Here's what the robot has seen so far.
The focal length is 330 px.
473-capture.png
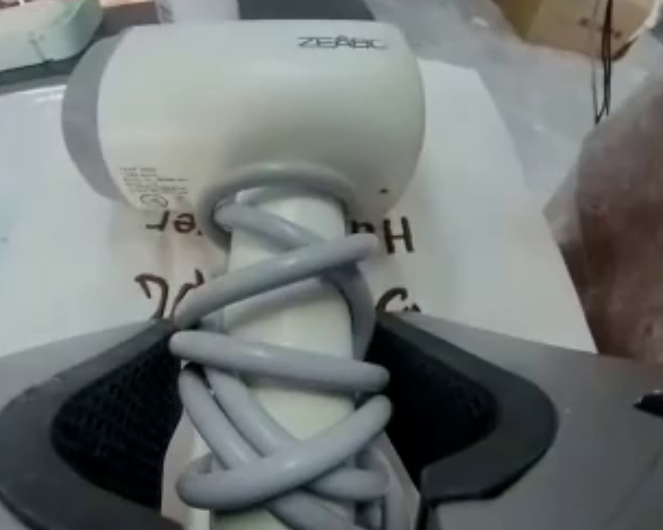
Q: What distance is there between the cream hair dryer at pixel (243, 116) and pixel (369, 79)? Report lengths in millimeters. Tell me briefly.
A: Approximately 43 millimeters.
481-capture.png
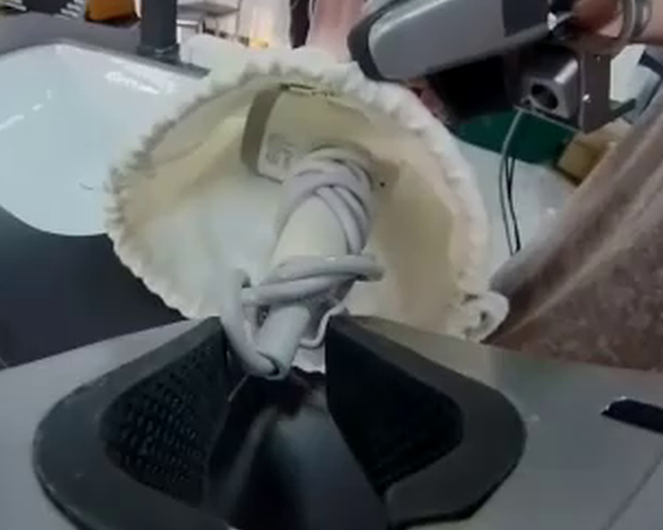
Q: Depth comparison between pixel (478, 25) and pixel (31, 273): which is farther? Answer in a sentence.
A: I think pixel (31, 273).
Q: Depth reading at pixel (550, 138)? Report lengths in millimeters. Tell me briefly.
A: Maybe 2120 millimeters.
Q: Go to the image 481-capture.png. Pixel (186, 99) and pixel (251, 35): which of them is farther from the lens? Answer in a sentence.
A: The farther one is pixel (251, 35).
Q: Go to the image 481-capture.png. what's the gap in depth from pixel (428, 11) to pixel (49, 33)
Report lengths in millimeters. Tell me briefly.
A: Looks like 252 millimeters.
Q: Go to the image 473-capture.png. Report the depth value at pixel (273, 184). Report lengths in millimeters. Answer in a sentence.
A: It's roughly 102 millimeters from the lens.
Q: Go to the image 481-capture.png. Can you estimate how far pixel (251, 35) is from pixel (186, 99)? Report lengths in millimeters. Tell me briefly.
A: Somewhere around 3034 millimeters.
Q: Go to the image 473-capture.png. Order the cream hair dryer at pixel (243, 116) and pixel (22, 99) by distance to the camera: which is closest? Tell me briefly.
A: The cream hair dryer at pixel (243, 116), it seems.
